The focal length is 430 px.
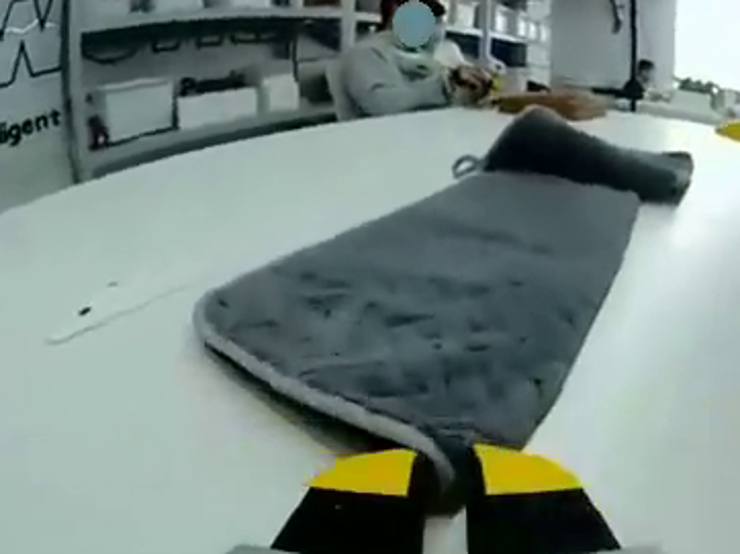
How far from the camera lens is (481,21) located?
3046 mm

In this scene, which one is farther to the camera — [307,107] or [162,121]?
[307,107]

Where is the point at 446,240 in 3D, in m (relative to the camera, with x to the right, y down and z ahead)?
(0.048, -0.023, 0.269)

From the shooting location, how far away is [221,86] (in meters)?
2.409

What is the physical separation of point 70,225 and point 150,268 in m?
0.250

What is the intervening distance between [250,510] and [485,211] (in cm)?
26.1

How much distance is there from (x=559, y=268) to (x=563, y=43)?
20.278 ft

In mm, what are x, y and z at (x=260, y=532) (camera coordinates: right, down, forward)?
(-36, 76, 111)

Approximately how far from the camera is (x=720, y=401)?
0.416ft

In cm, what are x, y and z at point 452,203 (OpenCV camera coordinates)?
(6.5, -5.8, 33.6)

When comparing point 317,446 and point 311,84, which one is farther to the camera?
point 311,84

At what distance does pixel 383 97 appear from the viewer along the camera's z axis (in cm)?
148.9

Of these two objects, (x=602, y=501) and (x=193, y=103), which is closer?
(x=602, y=501)

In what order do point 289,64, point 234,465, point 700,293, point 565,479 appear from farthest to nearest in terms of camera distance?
point 289,64 → point 700,293 → point 234,465 → point 565,479

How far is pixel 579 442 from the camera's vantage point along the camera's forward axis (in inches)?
5.07

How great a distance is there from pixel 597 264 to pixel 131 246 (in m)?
0.364

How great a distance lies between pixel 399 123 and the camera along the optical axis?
983 millimetres

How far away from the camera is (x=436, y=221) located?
296 mm

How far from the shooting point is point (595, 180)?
38.6 cm

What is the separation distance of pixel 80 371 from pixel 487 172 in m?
0.398

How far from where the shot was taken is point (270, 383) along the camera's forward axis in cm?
16.1

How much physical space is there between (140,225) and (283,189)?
16.3cm

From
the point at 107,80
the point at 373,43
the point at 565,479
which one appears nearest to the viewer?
the point at 565,479
